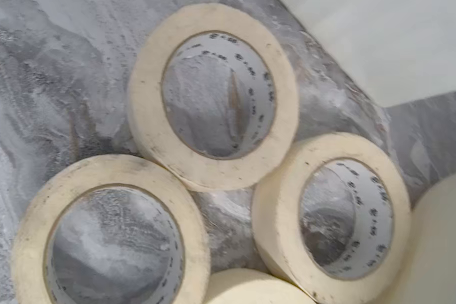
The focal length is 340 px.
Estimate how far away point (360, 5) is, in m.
0.225
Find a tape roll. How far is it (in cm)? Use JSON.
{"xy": [210, 29], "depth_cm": 22.0}
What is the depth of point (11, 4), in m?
0.222
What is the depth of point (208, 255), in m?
0.205
